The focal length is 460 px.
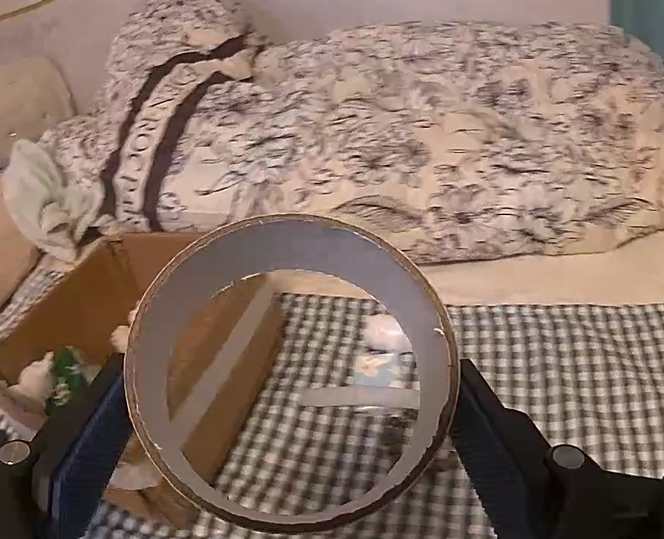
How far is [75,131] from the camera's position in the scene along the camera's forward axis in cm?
74.9

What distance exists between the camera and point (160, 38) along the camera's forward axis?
83.5 cm

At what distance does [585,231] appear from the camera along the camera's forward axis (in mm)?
576

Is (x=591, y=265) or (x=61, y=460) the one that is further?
(x=591, y=265)

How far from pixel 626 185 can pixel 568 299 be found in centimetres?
20.5

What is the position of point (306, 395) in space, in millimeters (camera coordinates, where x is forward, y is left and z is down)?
(480, 26, 137)

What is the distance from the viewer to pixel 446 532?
336 mm

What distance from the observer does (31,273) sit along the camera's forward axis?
2.504 ft

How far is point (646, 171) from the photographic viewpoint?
22.00 inches

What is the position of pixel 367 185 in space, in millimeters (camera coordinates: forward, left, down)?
(612, -48, -113)

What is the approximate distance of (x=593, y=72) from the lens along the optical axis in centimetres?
63.5

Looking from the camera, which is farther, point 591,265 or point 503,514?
point 591,265

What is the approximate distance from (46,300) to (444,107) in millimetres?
642

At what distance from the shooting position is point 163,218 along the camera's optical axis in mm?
670

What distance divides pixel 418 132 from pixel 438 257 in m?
0.18

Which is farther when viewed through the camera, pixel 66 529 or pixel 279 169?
pixel 279 169

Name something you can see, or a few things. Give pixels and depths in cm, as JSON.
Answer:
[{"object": "grey tape roll", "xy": [293, 379], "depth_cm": 50.9}, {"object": "box", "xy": [57, 313], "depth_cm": 45.9}]

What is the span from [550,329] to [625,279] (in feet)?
0.54
